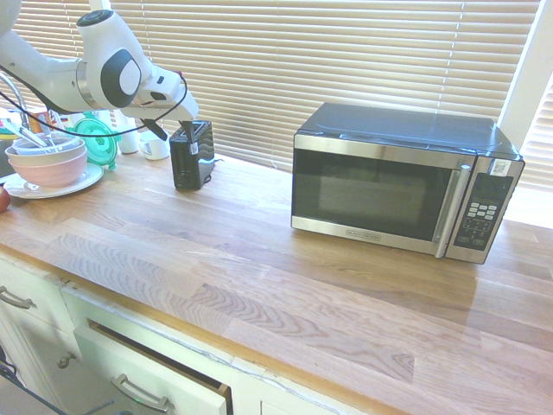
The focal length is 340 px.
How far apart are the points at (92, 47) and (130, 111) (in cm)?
23.7
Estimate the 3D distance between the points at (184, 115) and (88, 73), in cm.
22.3
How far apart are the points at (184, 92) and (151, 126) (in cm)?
17.7
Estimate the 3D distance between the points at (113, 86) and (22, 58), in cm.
13.7
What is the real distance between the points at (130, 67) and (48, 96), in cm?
15.6
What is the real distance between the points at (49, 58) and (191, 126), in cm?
31.2
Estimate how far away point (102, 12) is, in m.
0.603
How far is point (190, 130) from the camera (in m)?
0.848
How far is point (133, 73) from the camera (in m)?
0.632
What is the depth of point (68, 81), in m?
0.599
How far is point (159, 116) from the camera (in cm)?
80.6
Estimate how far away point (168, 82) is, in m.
0.715
